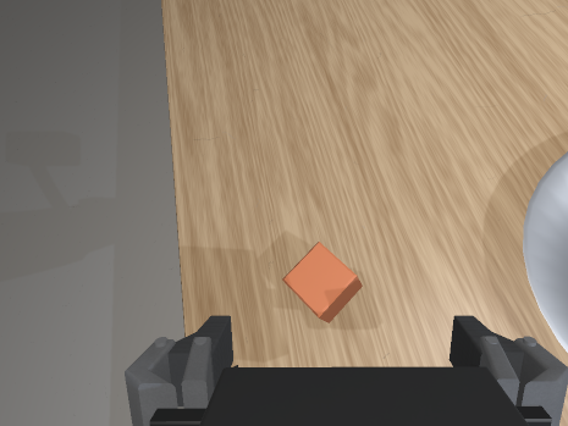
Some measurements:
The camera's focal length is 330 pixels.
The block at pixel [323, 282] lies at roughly 20 centimeters from the camera.
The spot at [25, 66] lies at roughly 198 centimeters from the camera.
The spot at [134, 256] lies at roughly 120 centimeters from the camera.
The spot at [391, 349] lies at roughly 20 centimeters from the camera.
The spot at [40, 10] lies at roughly 222 centimeters from the camera.
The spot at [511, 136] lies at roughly 23 centimeters from the camera.
